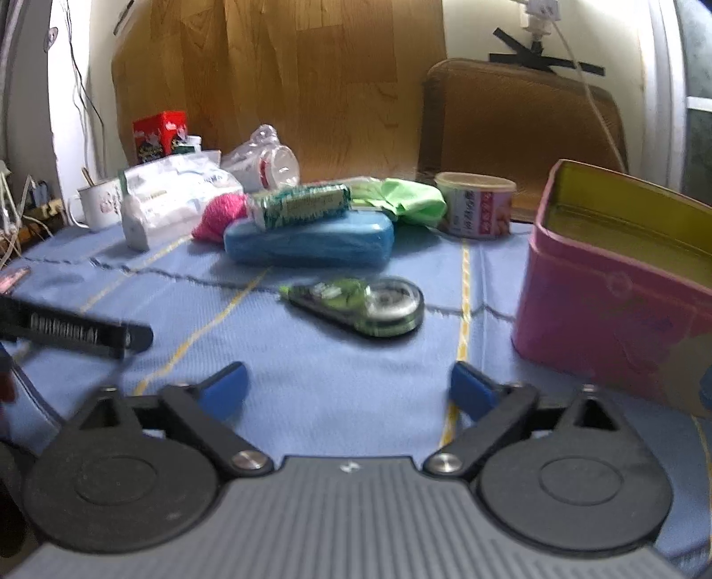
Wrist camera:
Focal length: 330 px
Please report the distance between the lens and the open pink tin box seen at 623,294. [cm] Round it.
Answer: The depth is 11 cm.
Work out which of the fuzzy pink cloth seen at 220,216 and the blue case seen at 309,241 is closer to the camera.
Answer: The blue case, I think.
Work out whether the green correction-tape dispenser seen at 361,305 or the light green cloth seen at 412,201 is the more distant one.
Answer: The light green cloth is deeper.
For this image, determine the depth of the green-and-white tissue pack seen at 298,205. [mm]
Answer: Close to 239 mm.
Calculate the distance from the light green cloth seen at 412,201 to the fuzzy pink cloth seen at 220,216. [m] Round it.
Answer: Best guess: 0.18 m.
